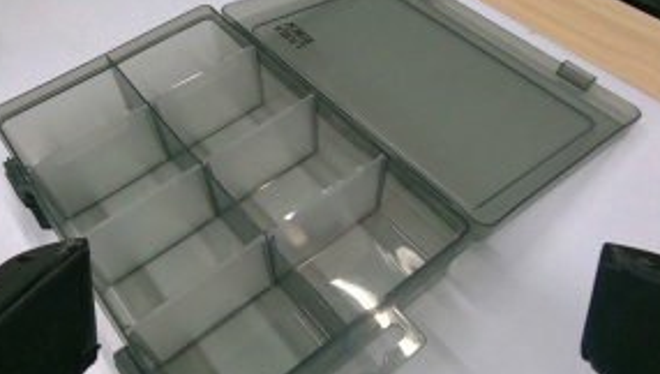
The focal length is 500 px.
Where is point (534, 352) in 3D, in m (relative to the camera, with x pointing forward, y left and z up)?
(0.212, -0.084, -0.069)

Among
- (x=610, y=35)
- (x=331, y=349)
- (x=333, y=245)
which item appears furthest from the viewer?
(x=610, y=35)

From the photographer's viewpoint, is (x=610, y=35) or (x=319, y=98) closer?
(x=319, y=98)

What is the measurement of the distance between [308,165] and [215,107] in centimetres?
5.9

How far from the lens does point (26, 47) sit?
0.329 meters

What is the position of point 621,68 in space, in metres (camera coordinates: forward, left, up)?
(0.333, -0.181, 0.074)

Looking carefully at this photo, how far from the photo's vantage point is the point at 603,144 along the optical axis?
0.887ft

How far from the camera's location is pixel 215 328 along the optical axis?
214 millimetres

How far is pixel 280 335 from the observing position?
0.698 ft

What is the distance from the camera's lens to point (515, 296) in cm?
22.6

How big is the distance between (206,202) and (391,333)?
0.351ft

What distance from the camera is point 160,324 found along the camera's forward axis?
18.2cm

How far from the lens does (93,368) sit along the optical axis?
20.4 centimetres

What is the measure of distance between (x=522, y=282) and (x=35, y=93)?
0.822 feet

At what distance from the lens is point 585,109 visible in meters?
0.283

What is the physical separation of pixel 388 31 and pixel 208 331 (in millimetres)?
214

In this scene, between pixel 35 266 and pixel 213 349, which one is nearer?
pixel 35 266

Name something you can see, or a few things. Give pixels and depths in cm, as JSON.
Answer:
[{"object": "flat lid", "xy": [446, 91], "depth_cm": 29.4}]
